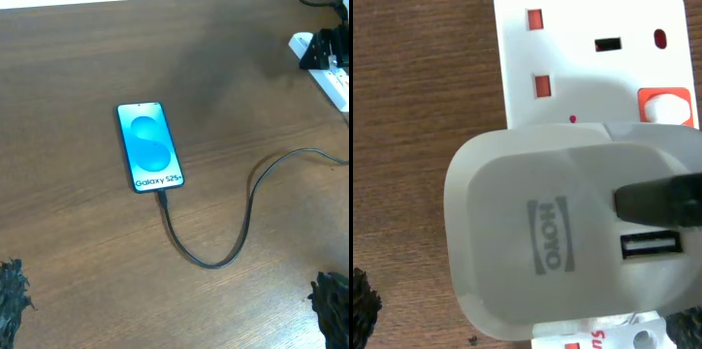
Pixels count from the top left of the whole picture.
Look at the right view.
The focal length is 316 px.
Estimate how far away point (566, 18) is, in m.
0.110
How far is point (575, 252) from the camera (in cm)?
7.1
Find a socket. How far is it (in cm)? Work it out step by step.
Location: (590, 68)
Endpoints: (500, 64), (692, 63)
Apparent span = √((692 − 500)² + (64 − 63)²) = 192 px
True span ≈ 6.9 cm
Depth = focal length × true span ÷ apparent span = 316 × 6.9 ÷ 192 = 11.4 cm
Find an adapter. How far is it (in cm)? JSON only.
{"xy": [546, 195], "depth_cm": 7.2}
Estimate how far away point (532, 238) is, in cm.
7.2
